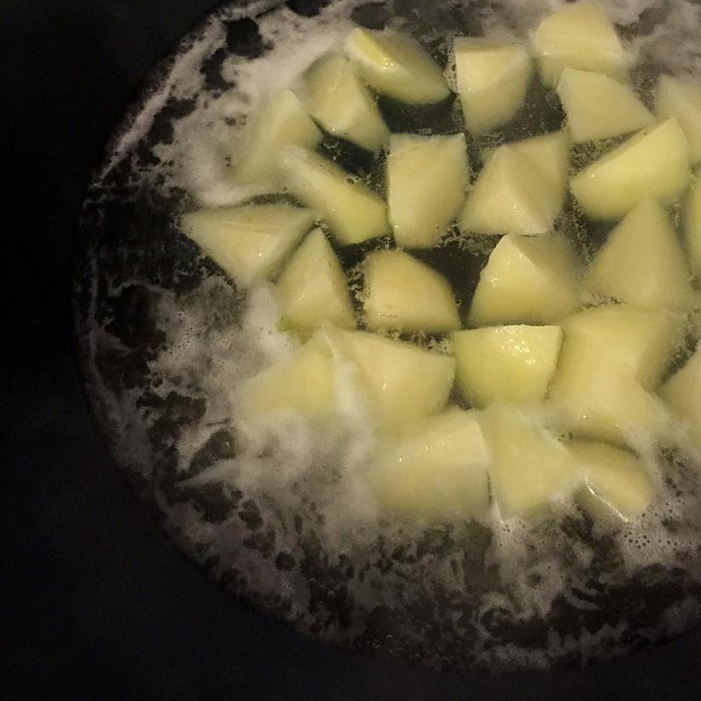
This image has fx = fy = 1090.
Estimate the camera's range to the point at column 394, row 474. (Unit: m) 0.291 m
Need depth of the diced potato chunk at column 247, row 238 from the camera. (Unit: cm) 32.1 cm
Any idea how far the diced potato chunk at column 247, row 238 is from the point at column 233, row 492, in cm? 7.3 cm
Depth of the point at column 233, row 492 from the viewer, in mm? 295 mm
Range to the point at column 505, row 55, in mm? 347 mm
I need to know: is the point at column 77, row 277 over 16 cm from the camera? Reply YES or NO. YES
